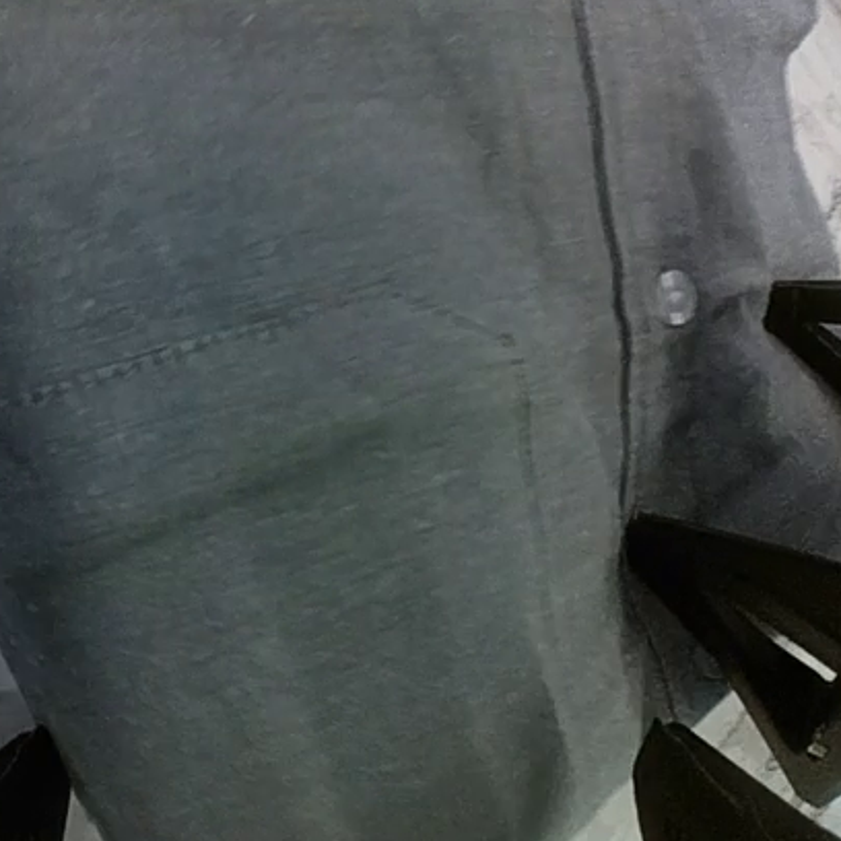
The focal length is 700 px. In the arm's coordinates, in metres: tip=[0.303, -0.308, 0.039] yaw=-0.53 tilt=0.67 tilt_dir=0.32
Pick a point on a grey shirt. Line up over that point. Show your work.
Grey shirt: pixel (291, 322)
Where the gripper would land: (328, 760)
Error right in the image ≈ -0.003 m
Error up in the image ≈ 0.069 m
Image right, in the arm's axes = (cos(yaw), sin(yaw)) = (cos(-0.53), sin(-0.53)) = (0.863, -0.506)
Image up, in the arm's axes = (-sin(yaw), cos(yaw)) = (0.506, 0.863)
Move = error right * image right + error up * image up = -0.003 * (0.863, -0.506) + 0.069 * (0.506, 0.863) = (0.032, 0.061) m
Target = tip + move = (0.303, -0.308) + (0.032, 0.061) = (0.335, -0.247) m
Length of the move = sqrt(0.032^2 + 0.061^2) = 0.069 m
Lined up before the move (within 0.02 m)? 0.069 >= 0.02, so no
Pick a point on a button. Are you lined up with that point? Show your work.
Button: pixel (677, 295)
Where the gripper would land: (328, 760)
Error right in the image ≈ 0.097 m
Error up in the image ≈ 0.084 m
Image right, in the arm's axes = (cos(yaw), sin(yaw)) = (cos(-0.53), sin(-0.53)) = (0.863, -0.506)
Image up, in the arm's axes = (-sin(yaw), cos(yaw)) = (0.506, 0.863)
Move = error right * image right + error up * image up = 0.097 * (0.863, -0.506) + 0.084 * (0.506, 0.863) = (0.126, 0.023) m
Target = tip + move = (0.303, -0.308) + (0.126, 0.023) = (0.429, -0.285) m
Length of the move = sqrt(0.126^2 + 0.023^2) = 0.128 m
Lined up (within 0.02 m)? 0.128 >= 0.02, so no
